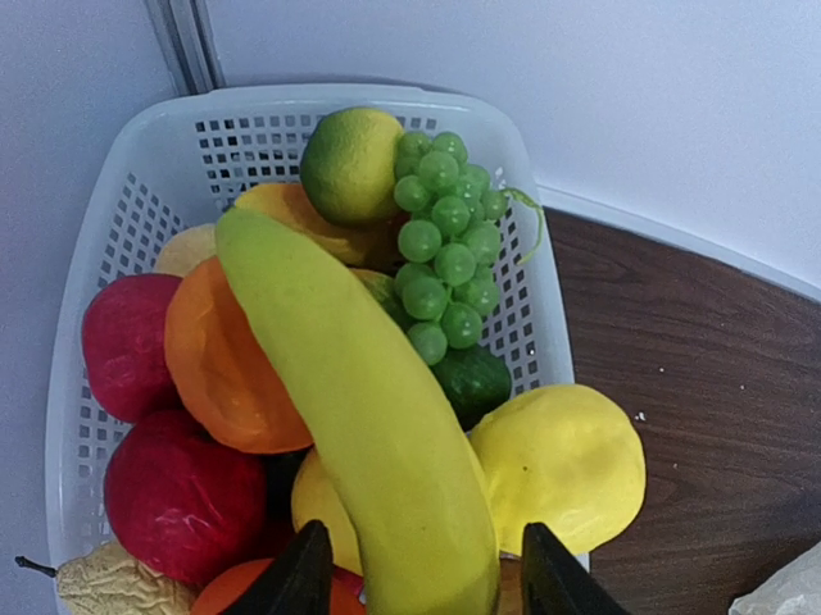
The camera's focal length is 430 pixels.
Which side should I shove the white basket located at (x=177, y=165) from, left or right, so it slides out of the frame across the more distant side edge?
left
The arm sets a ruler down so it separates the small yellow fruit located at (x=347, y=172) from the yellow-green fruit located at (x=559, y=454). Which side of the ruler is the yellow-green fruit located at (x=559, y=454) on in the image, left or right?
right
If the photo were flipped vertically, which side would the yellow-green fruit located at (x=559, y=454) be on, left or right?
right
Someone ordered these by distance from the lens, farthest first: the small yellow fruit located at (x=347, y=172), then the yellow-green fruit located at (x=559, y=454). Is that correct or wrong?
correct
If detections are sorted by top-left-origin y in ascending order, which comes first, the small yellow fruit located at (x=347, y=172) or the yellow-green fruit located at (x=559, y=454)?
the small yellow fruit
